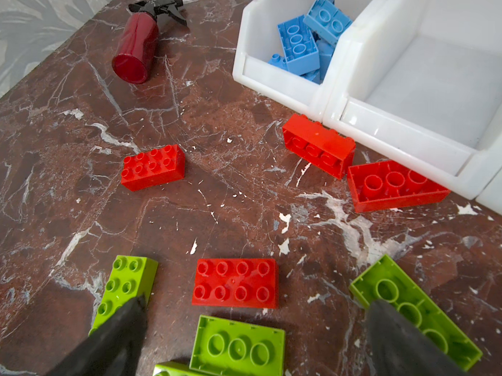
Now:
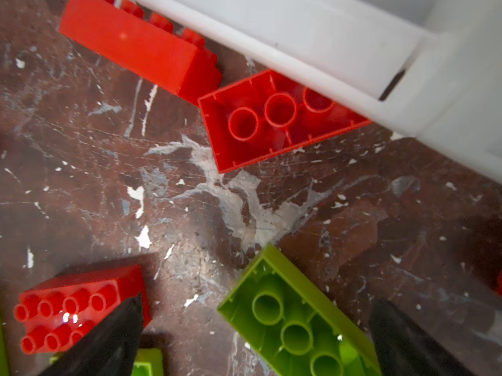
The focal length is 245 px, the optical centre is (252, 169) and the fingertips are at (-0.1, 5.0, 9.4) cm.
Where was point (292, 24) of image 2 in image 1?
[410, 140]
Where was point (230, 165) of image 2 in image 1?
[365, 200]
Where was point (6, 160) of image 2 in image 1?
[200, 185]
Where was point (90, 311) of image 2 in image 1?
[250, 277]
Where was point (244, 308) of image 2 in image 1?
[369, 288]
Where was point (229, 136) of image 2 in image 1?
[364, 187]
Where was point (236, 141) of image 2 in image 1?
[368, 190]
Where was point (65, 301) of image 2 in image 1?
[237, 265]
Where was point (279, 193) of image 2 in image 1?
[385, 233]
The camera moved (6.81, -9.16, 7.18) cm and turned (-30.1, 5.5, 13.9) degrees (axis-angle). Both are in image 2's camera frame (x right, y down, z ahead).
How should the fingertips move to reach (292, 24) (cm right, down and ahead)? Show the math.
Match in image 1: (410, 140)
Lens distortion: small
Corrected for the turn = (410, 140) rotated by (30.1, -5.5, -13.9) degrees = (386, -54)
Disparity in x = 386 - 292 = 94 px
Pixels from centre = 386 - 252 = 134 px
Depth = (focal length * move right - pixels from centre * move ahead) / disparity = (245 * 6.81 - 134 * 7.18) / 94 = (1668.45 - 962.12) / 94 = 706.33 / 94 = 7.5 cm
Right of the camera ≈ 1.2 cm
Down from the camera ≈ -4.2 cm
From the fingertips = (right, down, depth) - fingertips = (1.2, -4.2, 7.5) - (-0.1, 5.0, 9.4) = (1.3, -9.2, -1.9) cm
Between the fingers? no
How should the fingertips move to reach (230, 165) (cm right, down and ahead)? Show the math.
Match in image 1: (365, 200)
Lens distortion: small
Corrected for the turn = (365, 200) rotated by (30.1, -5.5, -13.9) degrees = (335, 40)
Disparity in y = 40 - 165 = -125 px
Pixels from centre = 40 - 169 = -129 px
Depth = (focal length * move down - pixels from centre * move ahead) / disparity = (245 * (-9.16) - (-129) * 7.18) / (-125) = (-2244.2 - (-926.22)) / (-125) = -1317.98 / (-125) = 10.5 cm
Right of the camera = (x - centre x) * depth / focal length = (230 - 252) * 10.5 / 245 = -0.9 cm
Down from the camera = (y - centre y) * depth / focal length = (165 - 169) * 10.5 / 245 = -0.2 cm
From the fingertips = (right, down, depth) - fingertips = (-0.9, -0.2, 10.5) - (-0.1, 5.0, 9.4) = (-0.8, -5.2, 1.1) cm
Between the fingers? no
